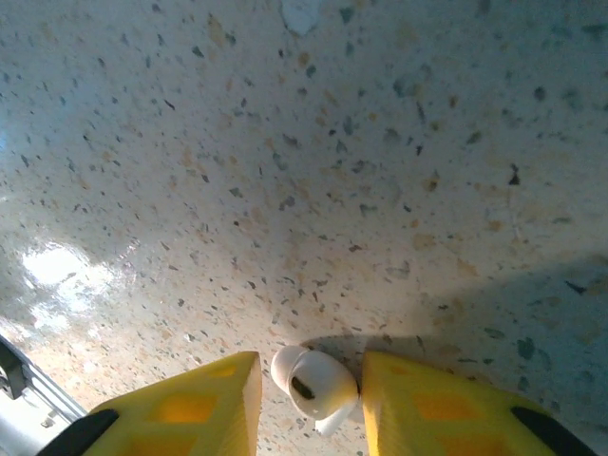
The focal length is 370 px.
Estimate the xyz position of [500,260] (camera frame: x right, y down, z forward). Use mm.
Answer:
(34, 5, 64)

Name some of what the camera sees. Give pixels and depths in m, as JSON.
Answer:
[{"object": "wireless bluetooth earbuds", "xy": [313, 385], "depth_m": 0.090}]

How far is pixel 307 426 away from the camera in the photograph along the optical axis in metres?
0.12

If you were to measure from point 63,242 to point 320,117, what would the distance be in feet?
0.41

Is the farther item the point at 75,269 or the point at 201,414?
the point at 75,269

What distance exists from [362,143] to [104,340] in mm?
160

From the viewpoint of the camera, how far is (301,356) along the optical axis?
0.322 ft

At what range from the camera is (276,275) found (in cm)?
9.3

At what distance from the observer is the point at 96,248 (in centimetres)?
13.2

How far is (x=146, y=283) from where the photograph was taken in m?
0.13

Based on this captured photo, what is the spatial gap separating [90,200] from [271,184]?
0.238 feet

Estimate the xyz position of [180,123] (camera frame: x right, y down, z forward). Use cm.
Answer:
(-2.8, -2.5, 8.4)

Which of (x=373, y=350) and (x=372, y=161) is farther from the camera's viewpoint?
(x=373, y=350)

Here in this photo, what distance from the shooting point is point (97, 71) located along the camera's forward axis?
0.293ft

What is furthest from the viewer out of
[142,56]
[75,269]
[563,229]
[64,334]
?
[64,334]

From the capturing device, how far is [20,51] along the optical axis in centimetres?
10.0

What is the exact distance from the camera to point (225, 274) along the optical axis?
0.10 metres

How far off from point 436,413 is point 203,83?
80 millimetres
